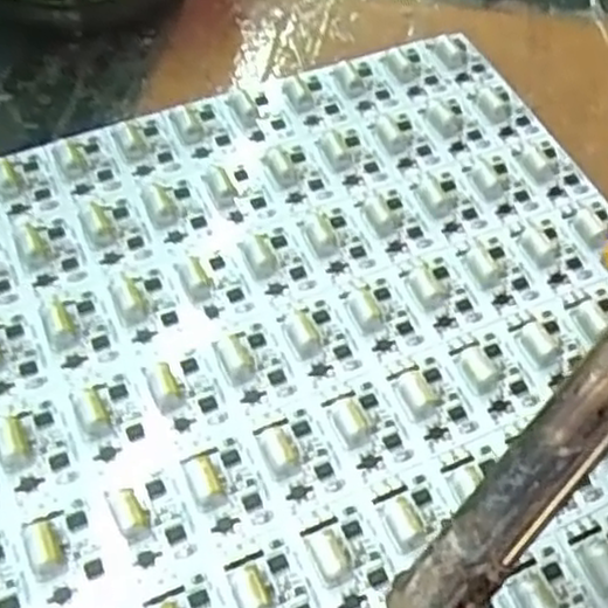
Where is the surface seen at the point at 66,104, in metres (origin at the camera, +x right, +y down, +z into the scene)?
(-0.094, -0.079, 0.351)

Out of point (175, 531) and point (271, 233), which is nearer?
point (175, 531)

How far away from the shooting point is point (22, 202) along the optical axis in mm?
313

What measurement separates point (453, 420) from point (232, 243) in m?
0.101

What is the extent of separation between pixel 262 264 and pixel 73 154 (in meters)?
0.086

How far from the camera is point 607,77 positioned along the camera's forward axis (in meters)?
0.355

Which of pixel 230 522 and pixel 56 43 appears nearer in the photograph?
pixel 230 522

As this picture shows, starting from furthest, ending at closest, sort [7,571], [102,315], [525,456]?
[102,315] → [7,571] → [525,456]

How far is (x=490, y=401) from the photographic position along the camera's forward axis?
0.849ft

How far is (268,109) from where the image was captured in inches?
13.39

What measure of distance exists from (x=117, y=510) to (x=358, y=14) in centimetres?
25.1

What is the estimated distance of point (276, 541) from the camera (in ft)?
0.766

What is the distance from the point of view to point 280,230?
11.89 inches

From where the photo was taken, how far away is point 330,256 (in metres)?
0.293

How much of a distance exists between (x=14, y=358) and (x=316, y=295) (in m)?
0.097

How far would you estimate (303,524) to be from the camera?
237 millimetres

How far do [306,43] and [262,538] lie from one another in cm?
22.6

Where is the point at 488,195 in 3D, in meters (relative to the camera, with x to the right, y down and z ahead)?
(0.069, -0.040, 0.310)

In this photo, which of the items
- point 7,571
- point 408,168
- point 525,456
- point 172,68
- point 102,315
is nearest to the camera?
point 525,456

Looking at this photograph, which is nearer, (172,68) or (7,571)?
(7,571)

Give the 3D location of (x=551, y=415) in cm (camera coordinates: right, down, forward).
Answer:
(5.2, 2.4, 17.2)

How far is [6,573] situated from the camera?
0.231 m

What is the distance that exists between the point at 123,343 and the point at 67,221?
5.8 cm
